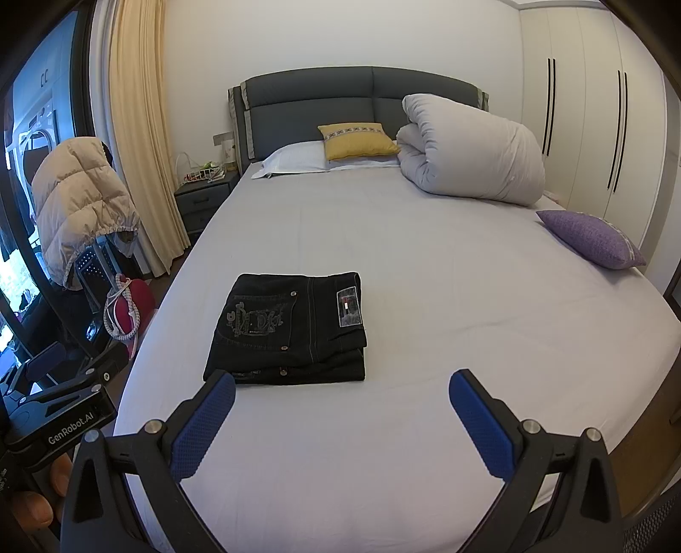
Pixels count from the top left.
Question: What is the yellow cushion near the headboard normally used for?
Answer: It is normally used for resting or supporting the head or back, or for decoration.

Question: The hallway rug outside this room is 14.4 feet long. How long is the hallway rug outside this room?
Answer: The hallway rug is 14.4 feet long.

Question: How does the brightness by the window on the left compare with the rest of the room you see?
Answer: The window area on the left is noticeably brighter than the rest of the room.

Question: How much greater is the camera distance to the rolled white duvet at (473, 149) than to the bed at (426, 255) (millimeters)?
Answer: 200

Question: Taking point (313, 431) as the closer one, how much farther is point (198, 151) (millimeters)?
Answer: 1442

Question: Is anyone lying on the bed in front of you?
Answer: No, nobody is lying there.

